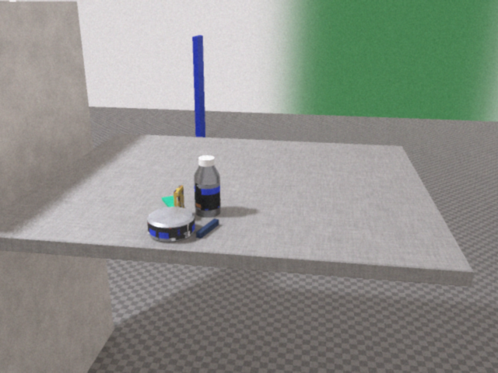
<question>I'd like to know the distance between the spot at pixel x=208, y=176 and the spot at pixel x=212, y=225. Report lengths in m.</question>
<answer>0.097</answer>
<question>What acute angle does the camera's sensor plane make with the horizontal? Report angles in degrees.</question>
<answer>69</answer>
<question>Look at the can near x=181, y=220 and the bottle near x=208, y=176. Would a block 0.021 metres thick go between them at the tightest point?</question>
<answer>yep</answer>
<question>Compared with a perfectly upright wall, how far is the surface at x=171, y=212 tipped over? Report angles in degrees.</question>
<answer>90</answer>
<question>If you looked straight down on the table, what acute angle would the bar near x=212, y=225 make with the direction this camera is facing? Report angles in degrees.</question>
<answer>26</answer>
